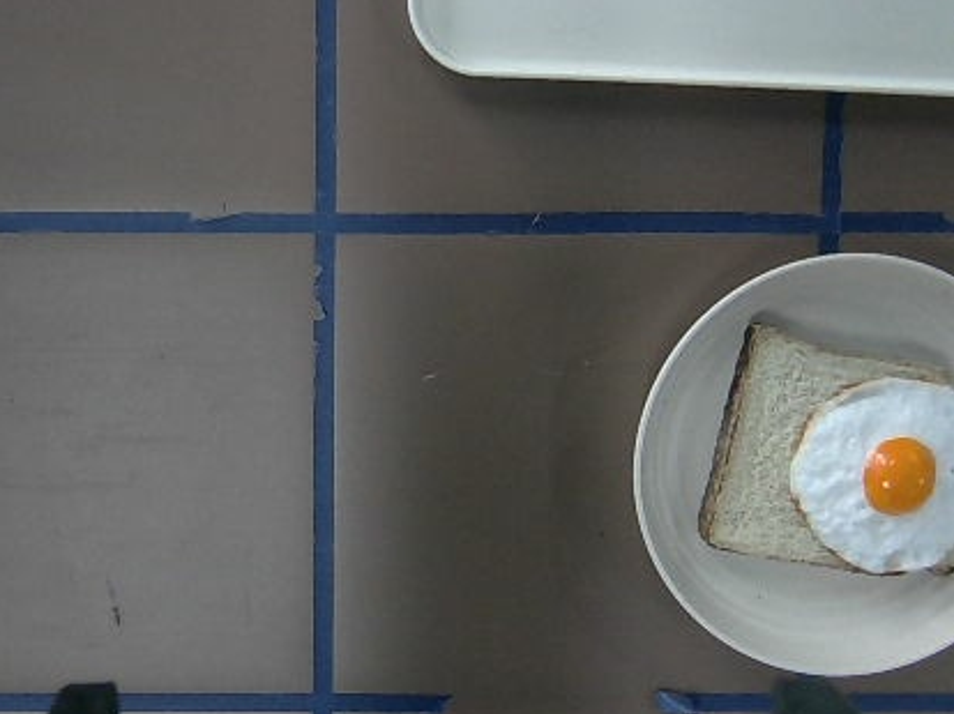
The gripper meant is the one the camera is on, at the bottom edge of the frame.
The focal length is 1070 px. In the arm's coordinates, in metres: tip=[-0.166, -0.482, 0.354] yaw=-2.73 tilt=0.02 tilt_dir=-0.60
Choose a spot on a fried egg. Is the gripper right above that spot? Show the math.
Fried egg: pixel (895, 454)
Spot straight below the gripper: (385, 376)
Offset right in the picture ~ 0.233 m
Offset up in the picture ~ -0.035 m
Picture right, in the arm's axes = (cos(yaw), sin(yaw)) = (cos(-2.73), sin(-2.73)) = (-0.916, -0.400)
Picture up, in the arm's axes = (-sin(yaw), cos(yaw)) = (0.400, -0.916)
Move = offset right * picture right + offset up * picture up = 0.233 * (-0.916, -0.400) + (-0.035) * (0.400, -0.916) = (-0.227, -0.061) m
New position = tip + move = (-0.166, -0.482) + (-0.227, -0.061) = (-0.393, -0.543) m
Length of the move = sqrt((-0.227)**2 + (-0.061)**2) = 0.235 m
Lined up (within 0.02 m)? 0.235 >= 0.02, so no
